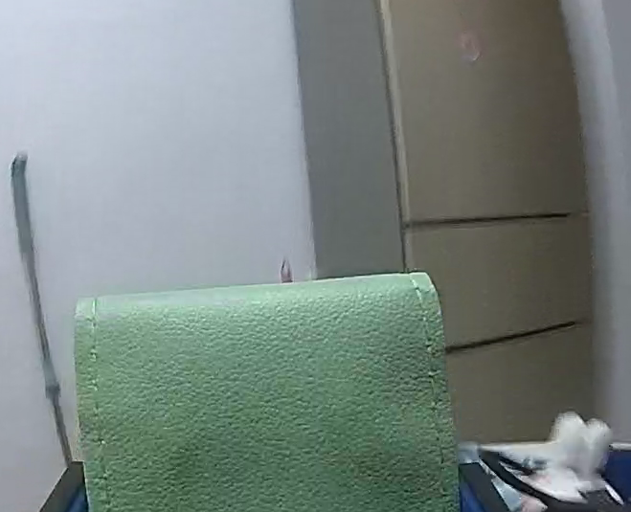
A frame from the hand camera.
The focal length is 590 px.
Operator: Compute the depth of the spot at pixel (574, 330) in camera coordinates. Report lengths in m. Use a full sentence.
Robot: The spot at pixel (574, 330) sits 1.29 m from the camera.
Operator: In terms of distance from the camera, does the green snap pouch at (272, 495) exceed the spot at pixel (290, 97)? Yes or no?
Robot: no
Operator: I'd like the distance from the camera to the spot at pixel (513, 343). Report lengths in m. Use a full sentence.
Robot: The spot at pixel (513, 343) appears at a camera distance of 1.21 m.
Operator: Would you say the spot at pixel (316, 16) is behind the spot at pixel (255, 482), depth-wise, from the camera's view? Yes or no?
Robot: yes
